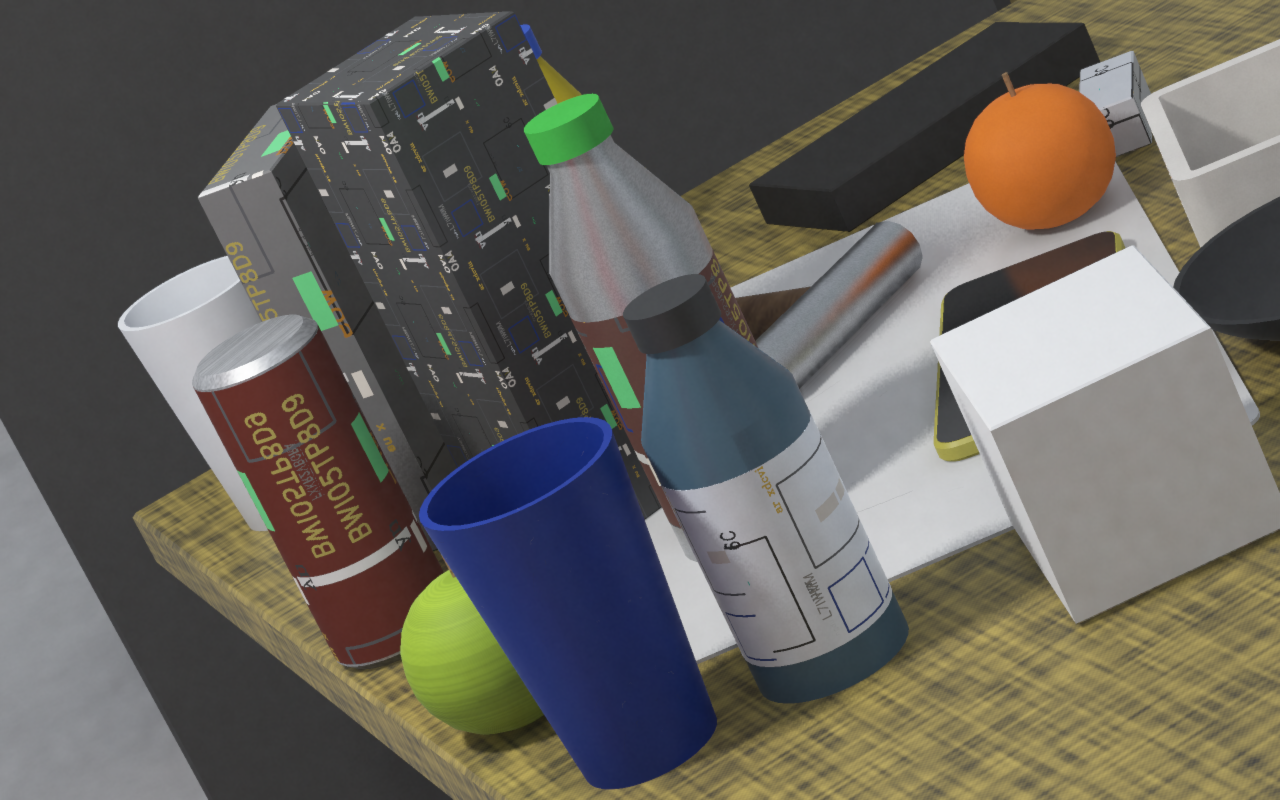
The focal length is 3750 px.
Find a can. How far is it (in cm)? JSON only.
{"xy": [319, 484], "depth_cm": 142.2}
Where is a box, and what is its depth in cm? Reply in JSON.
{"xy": [455, 225], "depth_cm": 141.4}
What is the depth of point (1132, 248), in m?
1.288
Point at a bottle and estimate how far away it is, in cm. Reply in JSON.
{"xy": [760, 501], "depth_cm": 123.6}
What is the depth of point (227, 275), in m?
1.659
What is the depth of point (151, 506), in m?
1.753
